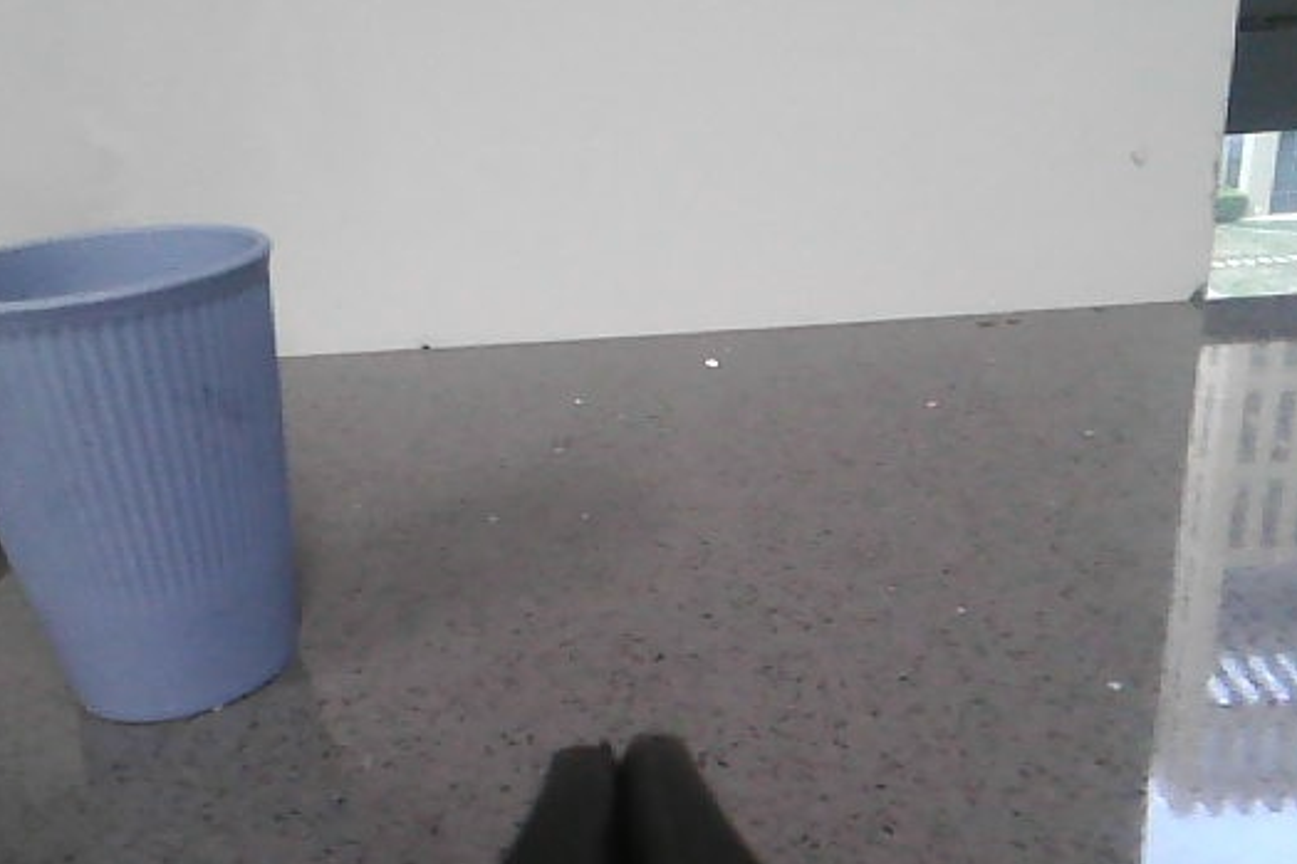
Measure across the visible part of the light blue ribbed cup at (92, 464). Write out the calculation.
Real span ~ 12.4 cm
Opposite edges: (74, 236), (113, 720)
Apparent span = sqrt((113 - 74)**2 + (720 - 236)**2) = 486 px
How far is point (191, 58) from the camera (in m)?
0.547
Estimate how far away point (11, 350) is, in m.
0.248
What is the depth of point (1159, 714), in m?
0.272
